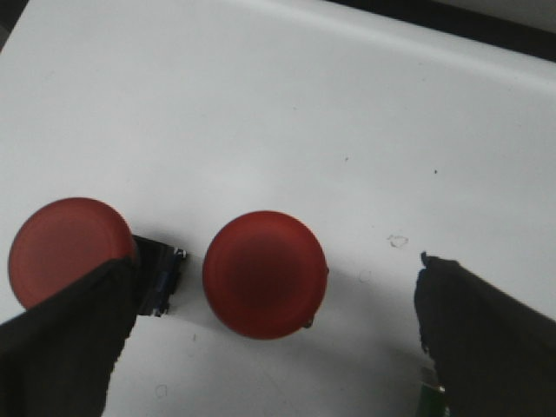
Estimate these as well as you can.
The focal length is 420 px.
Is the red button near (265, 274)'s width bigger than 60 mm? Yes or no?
no

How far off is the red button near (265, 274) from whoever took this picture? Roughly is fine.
Roughly 0.13 m from the viewpoint.

